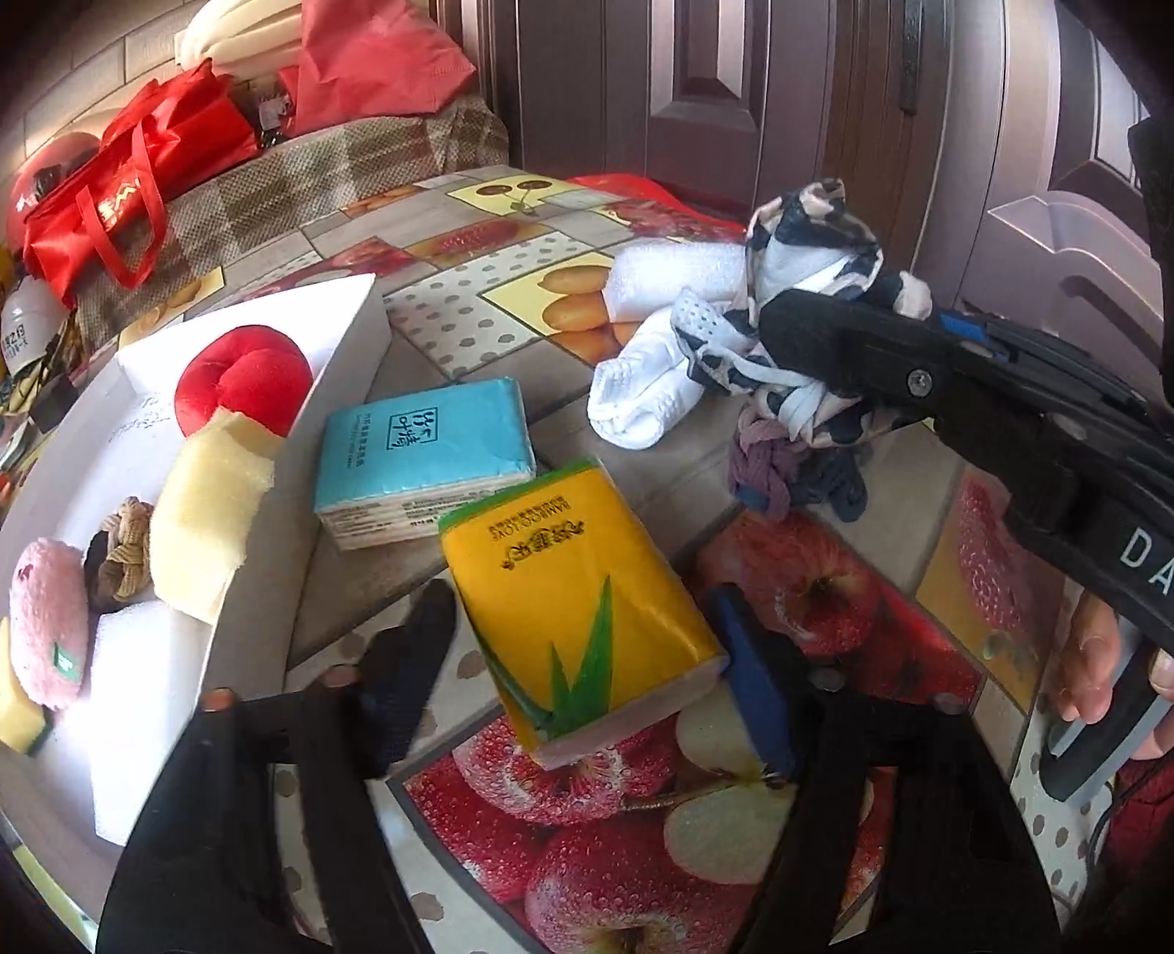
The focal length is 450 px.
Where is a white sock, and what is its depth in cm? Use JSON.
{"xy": [638, 400], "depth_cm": 15.5}
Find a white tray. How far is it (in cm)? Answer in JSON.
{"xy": [242, 587], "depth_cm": 9.5}
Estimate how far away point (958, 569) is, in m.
0.13
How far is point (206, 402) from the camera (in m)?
0.13
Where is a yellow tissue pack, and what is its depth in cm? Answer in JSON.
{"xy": [580, 624], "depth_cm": 9.5}
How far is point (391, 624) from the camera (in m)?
0.13
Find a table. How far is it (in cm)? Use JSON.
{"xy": [469, 308], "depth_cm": 25.4}
